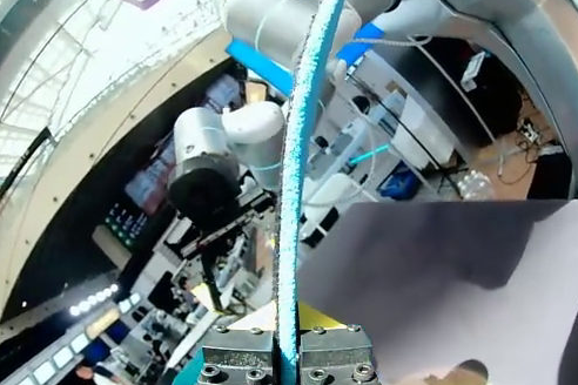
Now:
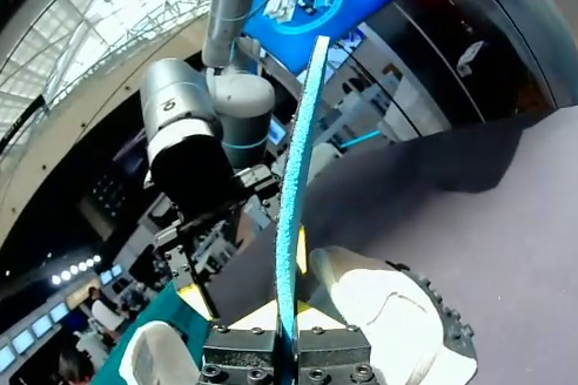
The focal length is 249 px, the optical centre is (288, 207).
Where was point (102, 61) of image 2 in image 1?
[105, 90]
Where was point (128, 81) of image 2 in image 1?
[135, 110]
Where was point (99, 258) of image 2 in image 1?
[116, 288]
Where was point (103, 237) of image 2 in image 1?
[120, 266]
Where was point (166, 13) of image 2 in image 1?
[164, 38]
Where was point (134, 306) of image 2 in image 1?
[156, 335]
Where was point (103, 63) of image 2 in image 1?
[107, 93]
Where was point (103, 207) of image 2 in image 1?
[117, 236]
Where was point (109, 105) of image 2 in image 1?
[117, 134]
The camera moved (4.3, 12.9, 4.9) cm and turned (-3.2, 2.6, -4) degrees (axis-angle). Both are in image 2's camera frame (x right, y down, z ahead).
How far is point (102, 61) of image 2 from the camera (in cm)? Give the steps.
In image 1: (105, 90)
Lens distortion: too large to triangulate
Depth ~ 332.3 cm
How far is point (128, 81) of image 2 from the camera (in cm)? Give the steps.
In image 1: (135, 110)
Lens distortion: too large to triangulate
Depth ~ 397.6 cm
